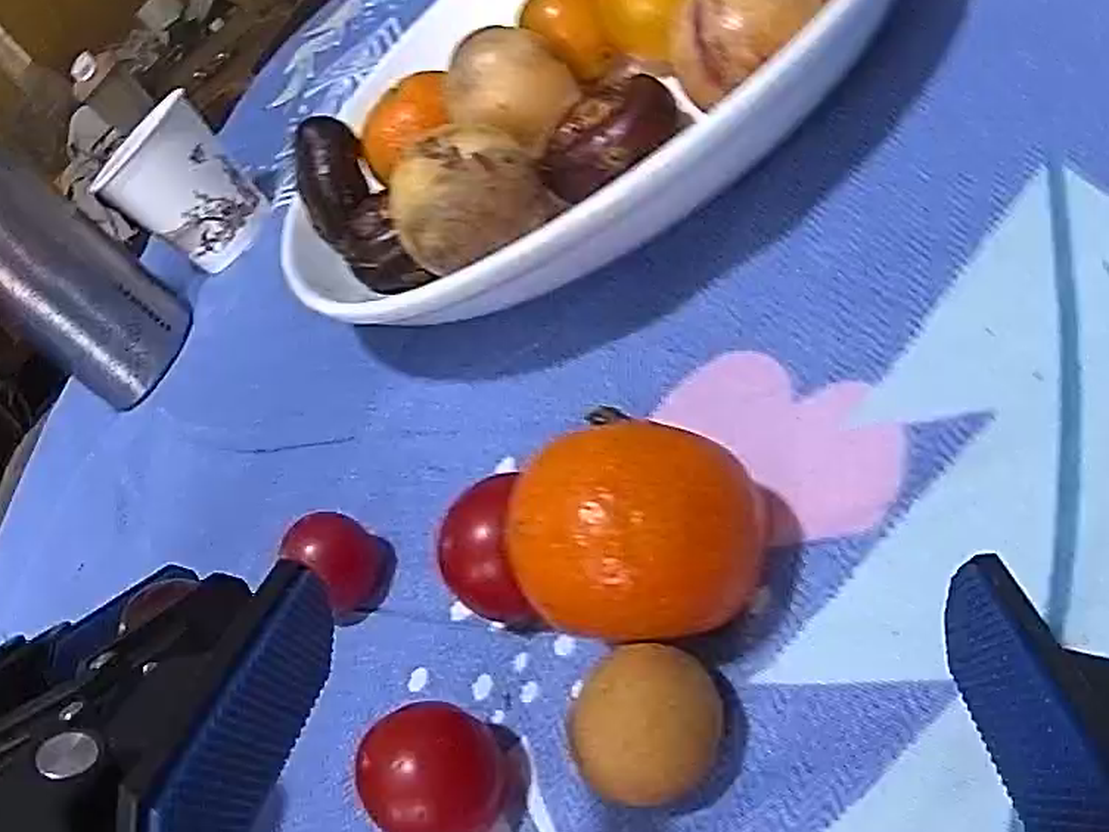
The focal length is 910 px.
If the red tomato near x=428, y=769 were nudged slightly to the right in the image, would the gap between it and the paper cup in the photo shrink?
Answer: No
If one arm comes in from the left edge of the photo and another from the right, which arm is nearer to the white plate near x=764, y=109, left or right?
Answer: Right
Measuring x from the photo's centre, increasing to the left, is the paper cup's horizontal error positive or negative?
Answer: Positive
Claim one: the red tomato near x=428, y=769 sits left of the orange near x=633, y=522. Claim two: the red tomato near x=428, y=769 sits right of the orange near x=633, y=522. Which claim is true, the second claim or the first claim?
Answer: The first claim
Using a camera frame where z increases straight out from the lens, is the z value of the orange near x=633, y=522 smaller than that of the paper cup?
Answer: Yes
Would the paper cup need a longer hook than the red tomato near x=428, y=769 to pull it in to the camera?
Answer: Yes
